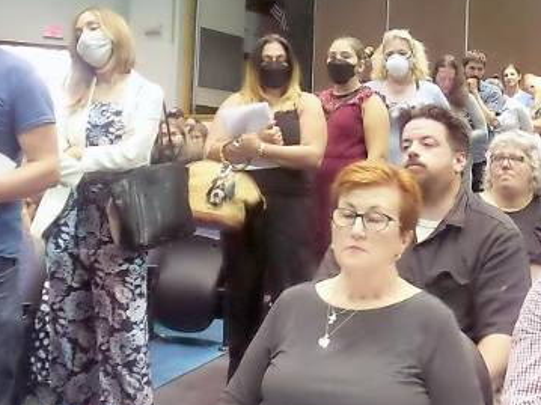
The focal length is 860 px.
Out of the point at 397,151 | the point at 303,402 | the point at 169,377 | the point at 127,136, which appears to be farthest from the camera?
the point at 169,377

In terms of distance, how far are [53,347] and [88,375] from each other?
136 millimetres

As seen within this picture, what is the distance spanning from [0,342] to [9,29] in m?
7.84

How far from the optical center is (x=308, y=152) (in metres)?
2.66

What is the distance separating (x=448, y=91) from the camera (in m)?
3.95

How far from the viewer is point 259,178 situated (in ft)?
9.03

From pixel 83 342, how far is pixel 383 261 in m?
1.33

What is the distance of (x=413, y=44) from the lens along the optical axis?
3413 mm

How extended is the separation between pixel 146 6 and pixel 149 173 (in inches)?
300

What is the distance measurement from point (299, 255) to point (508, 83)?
467 centimetres

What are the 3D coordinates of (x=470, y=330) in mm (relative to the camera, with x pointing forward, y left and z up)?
(2005, -476, -305)

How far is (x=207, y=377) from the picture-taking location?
3781 mm

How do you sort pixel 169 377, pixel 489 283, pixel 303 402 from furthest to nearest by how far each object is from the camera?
pixel 169 377
pixel 489 283
pixel 303 402

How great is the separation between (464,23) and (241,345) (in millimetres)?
7652

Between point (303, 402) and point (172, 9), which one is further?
point (172, 9)

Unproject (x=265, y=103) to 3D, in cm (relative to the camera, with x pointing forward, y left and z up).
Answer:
(276, 1, 32)

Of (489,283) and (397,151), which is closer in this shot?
(489,283)

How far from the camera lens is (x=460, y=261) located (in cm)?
200

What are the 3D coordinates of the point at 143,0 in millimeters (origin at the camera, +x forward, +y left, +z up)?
(9827, 1398, 2259)

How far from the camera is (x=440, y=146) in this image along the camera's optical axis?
214cm

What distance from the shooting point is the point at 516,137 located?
2.89 meters

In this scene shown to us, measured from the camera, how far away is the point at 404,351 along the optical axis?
1.54m

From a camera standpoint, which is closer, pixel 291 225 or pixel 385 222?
pixel 385 222
